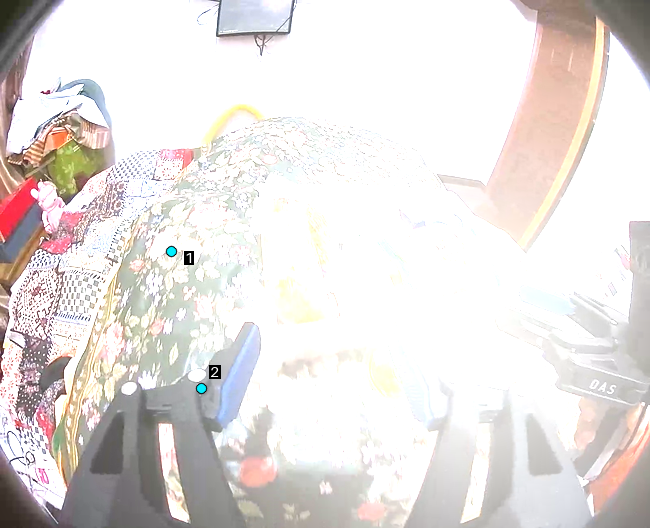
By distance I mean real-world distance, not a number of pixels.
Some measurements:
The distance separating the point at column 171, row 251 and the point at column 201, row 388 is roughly 242 mm.
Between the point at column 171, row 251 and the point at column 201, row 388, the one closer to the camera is the point at column 201, row 388.
